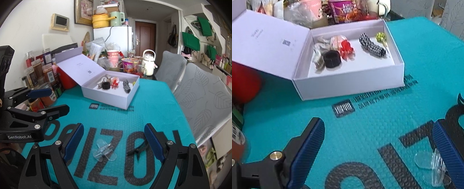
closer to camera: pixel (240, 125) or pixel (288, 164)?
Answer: Pixel (288, 164).
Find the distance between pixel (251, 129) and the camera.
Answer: 33.9 cm.
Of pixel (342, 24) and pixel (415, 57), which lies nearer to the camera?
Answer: Pixel (415, 57).
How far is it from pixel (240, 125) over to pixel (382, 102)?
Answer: 32.0 cm.
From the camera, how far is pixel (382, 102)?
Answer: 33.4 cm.
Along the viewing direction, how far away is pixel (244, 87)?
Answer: 38.0 cm.
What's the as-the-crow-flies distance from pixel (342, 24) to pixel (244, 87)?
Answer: 32.0 cm.
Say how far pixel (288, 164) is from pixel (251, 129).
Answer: 32.3 cm.
